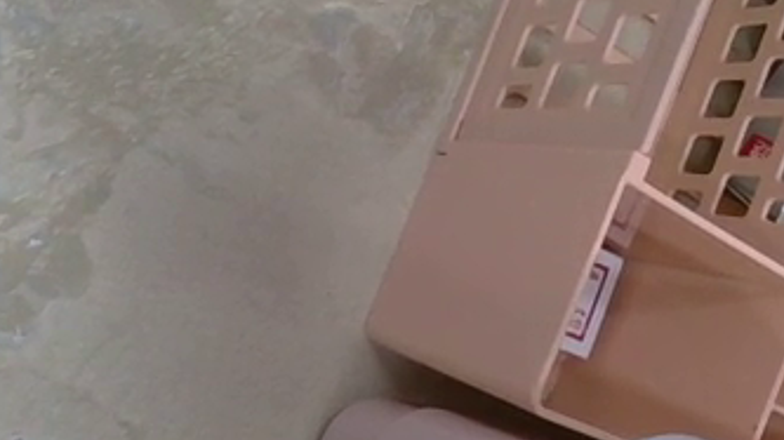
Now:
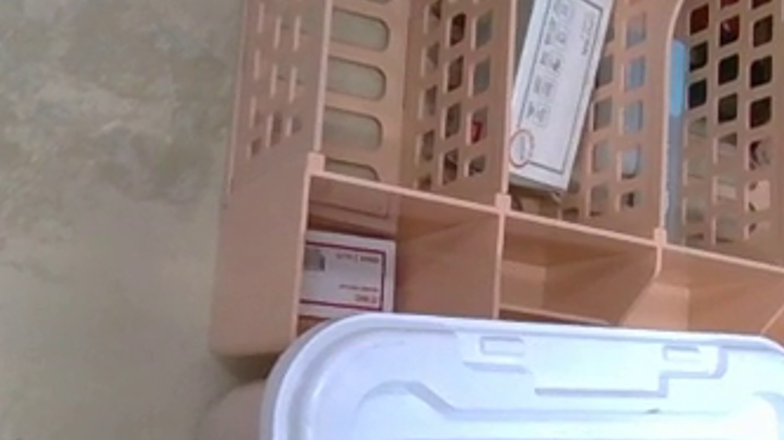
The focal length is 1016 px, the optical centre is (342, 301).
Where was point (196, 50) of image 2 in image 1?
out of view
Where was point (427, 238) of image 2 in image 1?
[669, 272]
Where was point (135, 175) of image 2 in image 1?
[346, 80]
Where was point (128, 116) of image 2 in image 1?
out of view
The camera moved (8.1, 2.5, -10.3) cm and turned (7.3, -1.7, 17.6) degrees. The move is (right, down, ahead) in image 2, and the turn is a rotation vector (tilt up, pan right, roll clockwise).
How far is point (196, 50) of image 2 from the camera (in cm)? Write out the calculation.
In image 1: out of view, so can't triangulate
Depth ≈ 43.3 cm
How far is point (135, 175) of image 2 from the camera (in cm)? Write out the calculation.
In image 1: (346, 80)
Lens distortion: small
With the camera's turn undone = (346, 80) rotated by (-7.3, 1.7, -17.6) degrees = (329, 215)
Shift in x = 329 − 135 = 194 px
Pixels from centre = 329 − 342 = -13 px
Depth = (focal length × move right − pixels from centre × move ahead) ÷ shift = (1016 × 8.1 − (-13) × (-10.3)) ÷ 194 = (8229.6 − 133.9) ÷ 194 = 8095.7 ÷ 194 = 41.7 cm
